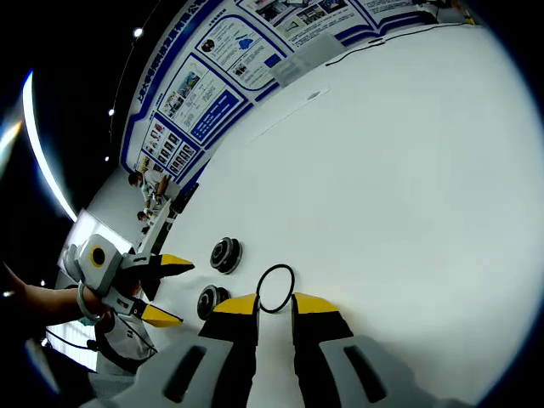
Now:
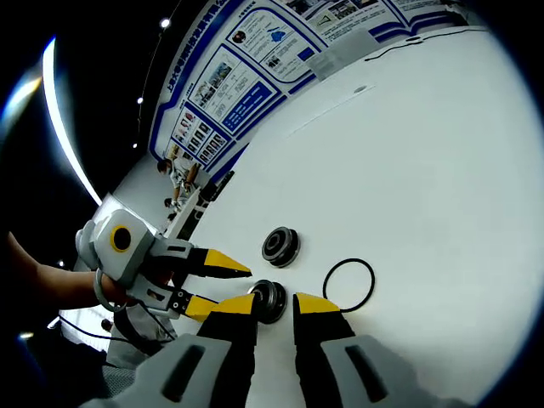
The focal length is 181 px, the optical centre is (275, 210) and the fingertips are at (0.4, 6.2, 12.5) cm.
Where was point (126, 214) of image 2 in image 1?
[100, 238]
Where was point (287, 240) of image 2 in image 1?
[229, 248]
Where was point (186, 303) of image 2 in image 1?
[142, 310]
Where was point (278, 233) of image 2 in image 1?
[222, 243]
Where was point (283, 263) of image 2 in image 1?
[228, 270]
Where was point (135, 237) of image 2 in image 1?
[108, 255]
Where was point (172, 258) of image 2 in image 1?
[138, 266]
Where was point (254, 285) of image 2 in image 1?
[204, 290]
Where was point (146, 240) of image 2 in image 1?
[117, 257]
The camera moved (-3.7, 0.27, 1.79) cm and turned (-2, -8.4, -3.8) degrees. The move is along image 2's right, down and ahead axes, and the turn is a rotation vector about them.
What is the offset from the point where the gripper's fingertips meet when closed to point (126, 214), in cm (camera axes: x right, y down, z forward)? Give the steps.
In image 1: (100, 238)
Lens distortion: too large to triangulate
Estimated depth ≈ 14.3 cm
Right of the camera ≈ -15.8 cm
Down from the camera ≈ 0.4 cm
From the fingertips = (right, down, depth) - fingertips = (-15.8, 0.4, 14.3) - (0.4, 6.2, 12.5) = (-16.2, -5.8, 1.8) cm
Is that point where the fingertips would close? no
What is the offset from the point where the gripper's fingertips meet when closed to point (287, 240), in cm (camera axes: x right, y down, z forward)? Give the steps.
In image 1: (229, 248)
Lens distortion: too large to triangulate
Estimated depth ≈ 18.0 cm
Right of the camera = (x - centre x) × depth / focal length = (287 - 275) × 18.0 / 181 = 1.2 cm
Down from the camera = (y - centre y) × depth / focal length = (240 - 210) × 18.0 / 181 = 3.0 cm
From the fingertips = (right, down, depth) - fingertips = (1.2, 3.0, 18.0) - (0.4, 6.2, 12.5) = (0.8, -3.2, 5.5) cm
Is that point where the fingertips would close? no
